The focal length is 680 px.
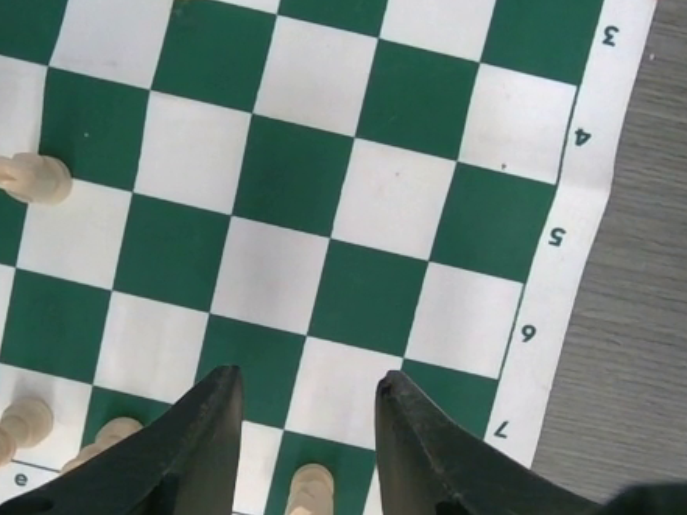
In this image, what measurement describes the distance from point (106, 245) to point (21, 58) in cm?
7.3

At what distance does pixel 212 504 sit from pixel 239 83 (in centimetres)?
17.3

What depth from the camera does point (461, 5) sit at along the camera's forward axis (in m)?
0.244

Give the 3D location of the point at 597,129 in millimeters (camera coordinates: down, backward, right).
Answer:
(-45, -247, 90)

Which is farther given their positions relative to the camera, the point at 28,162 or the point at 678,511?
the point at 28,162

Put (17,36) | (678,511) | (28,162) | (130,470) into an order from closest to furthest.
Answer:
(678,511), (130,470), (28,162), (17,36)

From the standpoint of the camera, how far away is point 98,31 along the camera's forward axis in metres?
0.241

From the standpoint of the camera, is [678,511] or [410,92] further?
[410,92]

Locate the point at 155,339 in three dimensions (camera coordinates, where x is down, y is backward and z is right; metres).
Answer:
(0.031, -0.247, -0.070)

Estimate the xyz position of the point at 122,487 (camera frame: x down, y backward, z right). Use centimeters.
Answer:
(2.8, -7.8, -2.7)

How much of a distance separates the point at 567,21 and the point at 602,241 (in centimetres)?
7.9

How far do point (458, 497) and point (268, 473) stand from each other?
190 mm

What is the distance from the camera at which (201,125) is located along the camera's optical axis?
0.798ft

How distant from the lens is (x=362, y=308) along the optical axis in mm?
249

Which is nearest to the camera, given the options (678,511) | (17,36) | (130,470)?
(678,511)

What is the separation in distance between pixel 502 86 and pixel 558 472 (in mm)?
145

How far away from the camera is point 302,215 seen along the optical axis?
0.246 metres

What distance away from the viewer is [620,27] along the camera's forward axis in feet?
0.808

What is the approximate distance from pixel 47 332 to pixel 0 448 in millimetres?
51

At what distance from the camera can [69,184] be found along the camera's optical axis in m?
0.241

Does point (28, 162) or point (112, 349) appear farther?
point (112, 349)

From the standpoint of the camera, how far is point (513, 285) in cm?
25.0

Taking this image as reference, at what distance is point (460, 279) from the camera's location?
0.249 meters
